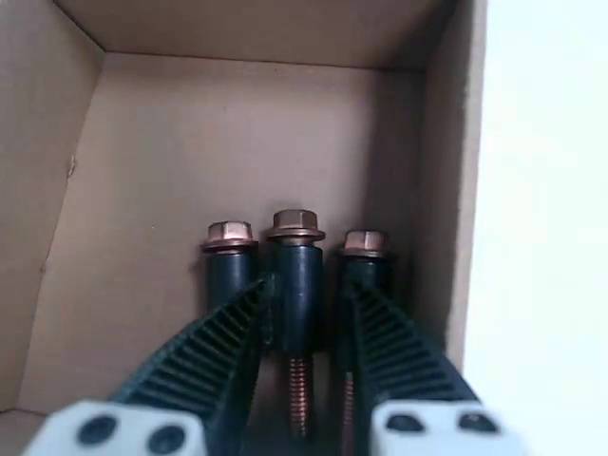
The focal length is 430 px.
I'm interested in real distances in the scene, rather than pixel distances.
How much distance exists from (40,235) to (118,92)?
0.067 meters

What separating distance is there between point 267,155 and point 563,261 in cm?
11.5

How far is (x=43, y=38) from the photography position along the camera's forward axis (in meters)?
0.163

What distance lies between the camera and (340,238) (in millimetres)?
159

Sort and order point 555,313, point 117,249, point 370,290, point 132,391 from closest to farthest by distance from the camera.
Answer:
point 132,391, point 370,290, point 555,313, point 117,249

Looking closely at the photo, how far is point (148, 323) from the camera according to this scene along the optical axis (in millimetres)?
161

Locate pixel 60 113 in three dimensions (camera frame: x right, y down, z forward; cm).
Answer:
(-10.4, -4.7, 17.6)

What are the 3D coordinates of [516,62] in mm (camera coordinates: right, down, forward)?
(79, -64, 167)

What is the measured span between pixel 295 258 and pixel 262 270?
2.4 cm

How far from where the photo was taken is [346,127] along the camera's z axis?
167 mm

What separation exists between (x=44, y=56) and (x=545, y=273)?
20.2cm

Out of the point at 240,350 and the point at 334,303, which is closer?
the point at 240,350

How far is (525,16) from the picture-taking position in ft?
0.558

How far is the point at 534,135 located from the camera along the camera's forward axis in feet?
0.525

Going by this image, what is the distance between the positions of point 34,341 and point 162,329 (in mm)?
52

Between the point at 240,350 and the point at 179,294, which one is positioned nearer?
the point at 240,350

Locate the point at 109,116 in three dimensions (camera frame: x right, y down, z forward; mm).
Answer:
(-86, -47, 181)

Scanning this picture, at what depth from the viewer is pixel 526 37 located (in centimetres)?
16.8

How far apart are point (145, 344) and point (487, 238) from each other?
13.1 centimetres

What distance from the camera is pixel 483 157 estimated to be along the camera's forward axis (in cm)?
16.0

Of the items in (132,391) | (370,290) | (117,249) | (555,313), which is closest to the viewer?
(132,391)

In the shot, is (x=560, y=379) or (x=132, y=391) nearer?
(x=132, y=391)

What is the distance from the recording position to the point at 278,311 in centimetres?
13.4
